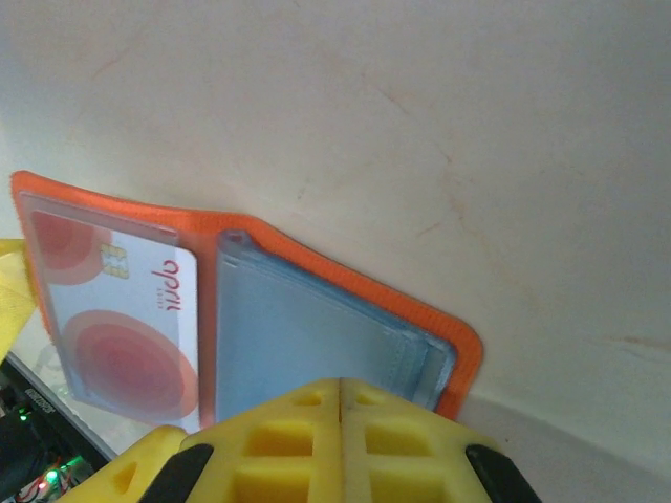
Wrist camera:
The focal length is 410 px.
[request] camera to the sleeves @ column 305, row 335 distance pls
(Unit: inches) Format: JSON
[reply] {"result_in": 4.5}
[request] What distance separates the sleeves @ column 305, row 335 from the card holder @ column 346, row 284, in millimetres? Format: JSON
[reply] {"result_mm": 21}
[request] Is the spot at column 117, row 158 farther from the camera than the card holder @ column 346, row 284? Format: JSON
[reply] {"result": true}
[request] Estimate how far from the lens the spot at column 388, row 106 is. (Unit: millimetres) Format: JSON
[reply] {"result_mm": 83}
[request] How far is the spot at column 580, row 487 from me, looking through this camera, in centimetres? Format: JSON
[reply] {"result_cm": 8.6}
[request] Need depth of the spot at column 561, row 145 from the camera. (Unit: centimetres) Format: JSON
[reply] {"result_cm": 6.8}
